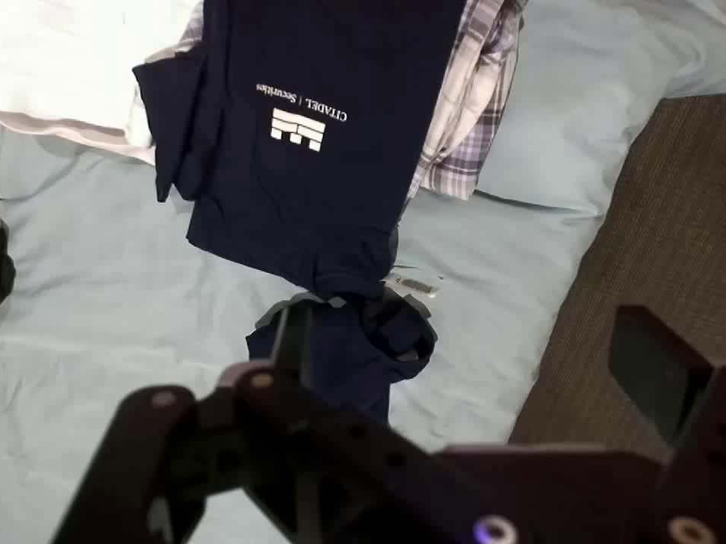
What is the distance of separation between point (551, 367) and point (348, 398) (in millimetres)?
858

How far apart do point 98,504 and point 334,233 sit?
0.480m

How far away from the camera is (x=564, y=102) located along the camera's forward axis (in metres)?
0.495

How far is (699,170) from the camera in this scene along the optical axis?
105.0 cm

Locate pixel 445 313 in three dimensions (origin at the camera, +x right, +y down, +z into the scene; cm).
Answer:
(8.8, 4.5, 59.1)

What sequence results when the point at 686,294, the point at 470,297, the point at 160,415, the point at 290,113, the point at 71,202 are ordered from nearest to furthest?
the point at 160,415 → the point at 290,113 → the point at 470,297 → the point at 71,202 → the point at 686,294

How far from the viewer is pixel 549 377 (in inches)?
51.22

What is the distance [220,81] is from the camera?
48.2cm

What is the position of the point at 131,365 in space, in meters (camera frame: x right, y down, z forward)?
(-0.314, 0.127, 0.749)

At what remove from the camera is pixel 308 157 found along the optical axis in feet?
1.683

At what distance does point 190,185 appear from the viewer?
0.554 m

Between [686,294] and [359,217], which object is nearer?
[359,217]

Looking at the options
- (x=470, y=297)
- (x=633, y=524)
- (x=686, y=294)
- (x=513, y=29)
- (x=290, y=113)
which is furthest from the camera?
(x=686, y=294)

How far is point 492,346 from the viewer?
597 millimetres

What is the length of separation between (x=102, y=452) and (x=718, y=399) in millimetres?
114

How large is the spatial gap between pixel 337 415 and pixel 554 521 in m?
0.038

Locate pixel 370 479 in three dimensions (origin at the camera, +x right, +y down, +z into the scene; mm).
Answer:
(1, 31, 82)

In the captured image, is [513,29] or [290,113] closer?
[513,29]

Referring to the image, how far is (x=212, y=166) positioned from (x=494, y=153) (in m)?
0.275

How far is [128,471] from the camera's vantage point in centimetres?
8.9

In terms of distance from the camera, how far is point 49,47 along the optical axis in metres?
0.512

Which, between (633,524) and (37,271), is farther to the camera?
(37,271)

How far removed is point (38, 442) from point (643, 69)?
0.972 m
